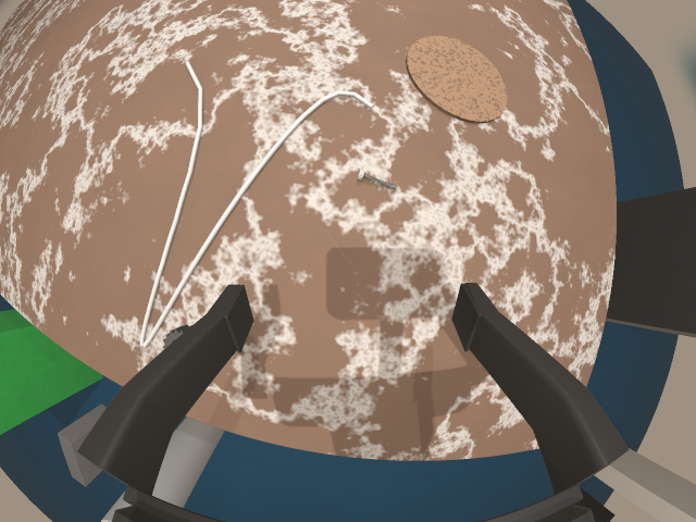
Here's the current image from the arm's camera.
Q1. what is distance of the bolt at (374, 178) to the camera
Round it. Reply in plain English.
A1. The camera's distance to the bolt at (374, 178) comes out to 17 centimetres.

Q2. what is distance of the coaster at (456, 78) to the camera
Round it. Reply in plain English.
A2. The camera's distance to the coaster at (456, 78) comes out to 18 centimetres.

Q3. what is distance of the surface at (421, 382) to the camera
Round it. Reply in plain English.
A3. The camera's distance to the surface at (421, 382) comes out to 18 centimetres.

Q4. what is distance of the surface at (433, 94) to the camera
Round it. Reply in plain English.
A4. The camera's distance to the surface at (433, 94) comes out to 18 centimetres.

Q5. what is distance of the surface at (479, 266) to the camera
Round it. Reply in plain English.
A5. The camera's distance to the surface at (479, 266) comes out to 18 centimetres.

